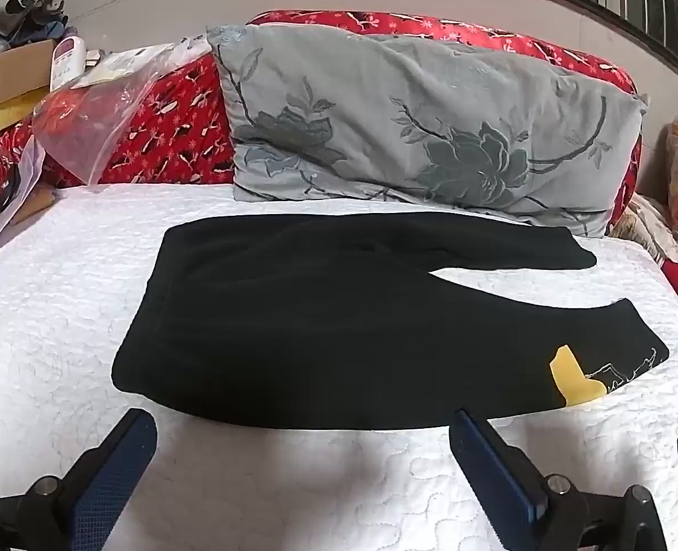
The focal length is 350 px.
In this image, which is closer: the grey pillow at [421, 127] or the white quilt at [38, 335]? Tell me briefly. the white quilt
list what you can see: black pants, grey floral pillow, red patterned fabric, white quilt, clear plastic bag, white bottle, gripper fingers
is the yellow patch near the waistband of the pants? No, the yellow patch is near the bottom of one leg.
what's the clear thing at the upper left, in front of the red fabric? It's a clear plastic bag.
